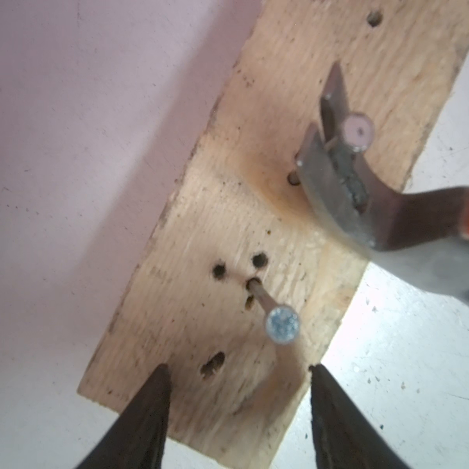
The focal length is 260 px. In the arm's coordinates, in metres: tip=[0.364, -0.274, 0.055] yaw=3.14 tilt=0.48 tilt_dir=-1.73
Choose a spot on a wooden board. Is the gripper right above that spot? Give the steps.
Wooden board: at (235, 213)
Going straight down, the gripper lands at: (237, 372)
Offset right in the image ≈ -0.001 m
Offset up in the image ≈ 0.056 m
Image right, in the arm's axes = (cos(yaw), sin(yaw)) = (cos(3.14), sin(3.14)) = (-1.000, 0.002)
Image up, in the arm's axes = (-sin(yaw), cos(yaw)) = (-0.002, -1.000)
Move = offset right * image right + offset up * image up = -0.001 * (-1.000, 0.002) + 0.056 * (-0.002, -1.000) = (0.001, -0.056) m
New position = tip + move = (0.364, -0.274) + (0.001, -0.056) = (0.365, -0.330) m
Distance to move = sqrt(0.001^2 + (-0.056)^2) = 0.056 m
Lined up (within 0.02 m)? 0.056 >= 0.02, so no
